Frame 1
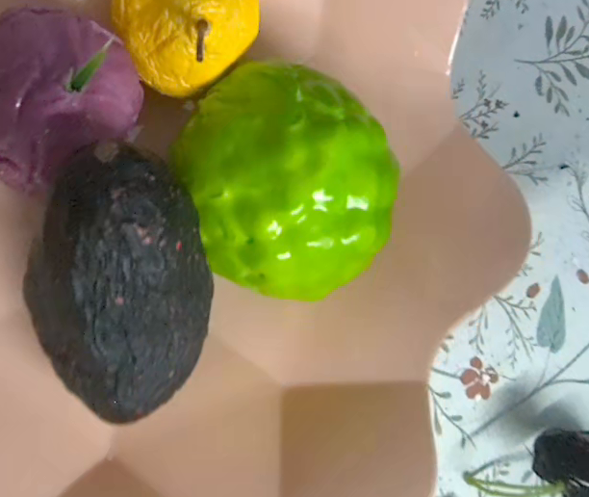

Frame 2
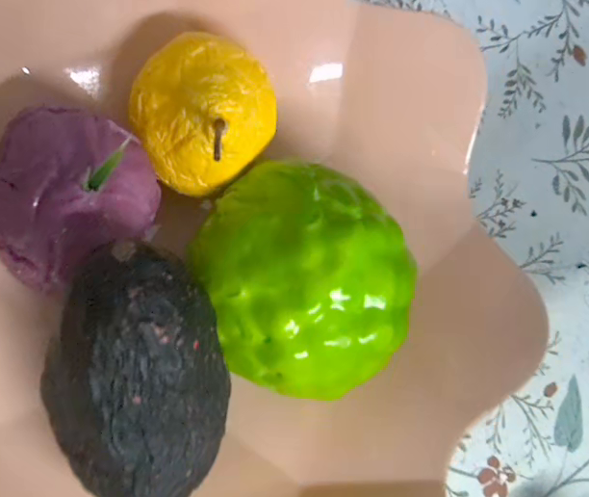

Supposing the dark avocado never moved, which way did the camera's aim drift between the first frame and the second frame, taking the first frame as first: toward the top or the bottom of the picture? The top.
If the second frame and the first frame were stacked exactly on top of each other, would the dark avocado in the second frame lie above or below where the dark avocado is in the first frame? Below.
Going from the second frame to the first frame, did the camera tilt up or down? Down.
